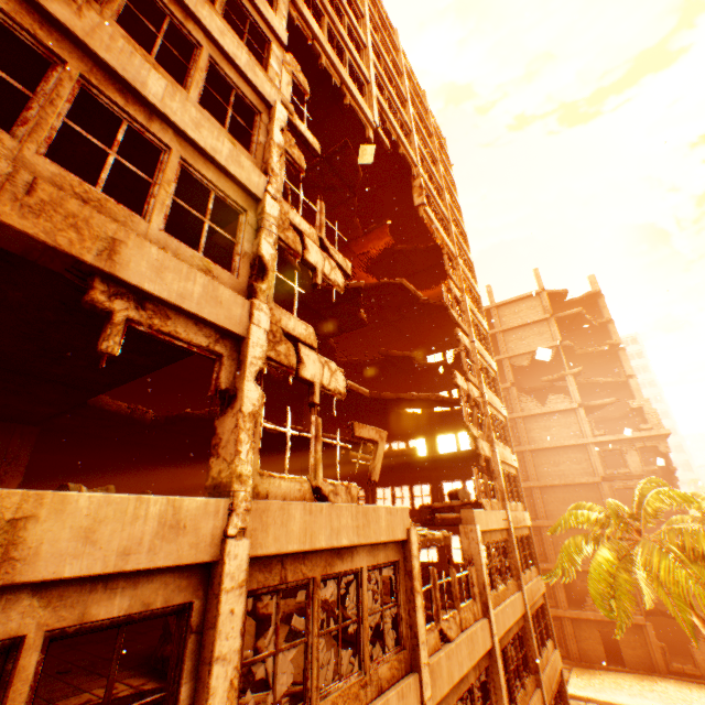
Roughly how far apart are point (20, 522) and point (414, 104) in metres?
30.0

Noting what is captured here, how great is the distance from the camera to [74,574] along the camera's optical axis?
10.1 ft

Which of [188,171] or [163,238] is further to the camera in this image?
[188,171]

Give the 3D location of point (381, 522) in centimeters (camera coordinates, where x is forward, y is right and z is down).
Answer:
(727, 60, 351)

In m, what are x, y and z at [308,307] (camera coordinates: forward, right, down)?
(16.27, -2.01, -2.06)

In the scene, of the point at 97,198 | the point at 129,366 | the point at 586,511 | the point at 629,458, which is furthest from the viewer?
the point at 629,458

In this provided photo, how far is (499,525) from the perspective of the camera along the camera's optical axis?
14305mm

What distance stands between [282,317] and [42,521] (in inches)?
171

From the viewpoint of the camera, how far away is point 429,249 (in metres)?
21.7

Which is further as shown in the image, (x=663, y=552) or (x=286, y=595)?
(x=663, y=552)

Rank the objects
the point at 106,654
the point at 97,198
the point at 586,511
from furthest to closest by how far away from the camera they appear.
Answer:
the point at 586,511 → the point at 106,654 → the point at 97,198

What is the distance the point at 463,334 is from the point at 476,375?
7.42 feet

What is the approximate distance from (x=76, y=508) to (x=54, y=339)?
4.06 metres

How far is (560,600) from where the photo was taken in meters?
27.4

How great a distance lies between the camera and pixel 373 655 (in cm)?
704

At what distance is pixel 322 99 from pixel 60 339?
42.8ft

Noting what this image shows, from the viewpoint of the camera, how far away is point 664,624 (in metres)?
30.7

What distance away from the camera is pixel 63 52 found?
4383 mm

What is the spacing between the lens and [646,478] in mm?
17734

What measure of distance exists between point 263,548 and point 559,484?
107 feet

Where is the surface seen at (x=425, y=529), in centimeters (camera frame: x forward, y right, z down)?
(1034, 215, 518)

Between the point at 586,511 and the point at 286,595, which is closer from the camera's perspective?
the point at 286,595

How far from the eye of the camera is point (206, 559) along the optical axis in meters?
4.07
